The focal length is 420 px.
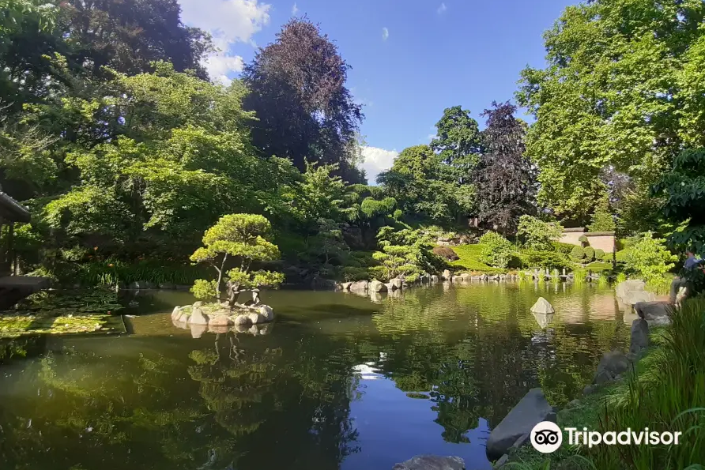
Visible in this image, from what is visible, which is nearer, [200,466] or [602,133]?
[200,466]

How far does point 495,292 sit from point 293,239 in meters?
10.1

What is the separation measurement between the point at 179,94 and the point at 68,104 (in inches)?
140

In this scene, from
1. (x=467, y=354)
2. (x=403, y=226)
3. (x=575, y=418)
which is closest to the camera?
(x=575, y=418)

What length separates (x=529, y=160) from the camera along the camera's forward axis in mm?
26613

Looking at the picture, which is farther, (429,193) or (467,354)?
(429,193)

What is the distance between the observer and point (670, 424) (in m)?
2.08

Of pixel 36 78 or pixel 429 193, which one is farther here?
pixel 429 193

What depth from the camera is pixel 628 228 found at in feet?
62.2

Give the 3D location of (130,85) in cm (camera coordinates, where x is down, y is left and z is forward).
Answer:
(-550, 819, 1564)

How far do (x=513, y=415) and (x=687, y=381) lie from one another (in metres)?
1.90

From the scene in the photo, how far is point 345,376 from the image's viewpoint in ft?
20.7

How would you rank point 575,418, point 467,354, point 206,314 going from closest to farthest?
point 575,418 → point 467,354 → point 206,314

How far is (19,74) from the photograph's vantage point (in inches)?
611

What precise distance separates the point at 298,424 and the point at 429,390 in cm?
204

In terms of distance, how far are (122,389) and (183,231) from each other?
10316mm

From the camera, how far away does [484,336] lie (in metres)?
8.71

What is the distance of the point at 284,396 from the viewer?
17.7 ft

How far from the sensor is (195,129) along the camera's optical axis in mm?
15598

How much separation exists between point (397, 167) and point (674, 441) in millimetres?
30811

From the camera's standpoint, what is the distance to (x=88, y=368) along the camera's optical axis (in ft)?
20.0

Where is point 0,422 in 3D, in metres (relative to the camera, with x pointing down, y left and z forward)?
(1.90, 3.57, 4.31)

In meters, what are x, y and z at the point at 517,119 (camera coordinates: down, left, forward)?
(-8.45, -12.07, 31.10)
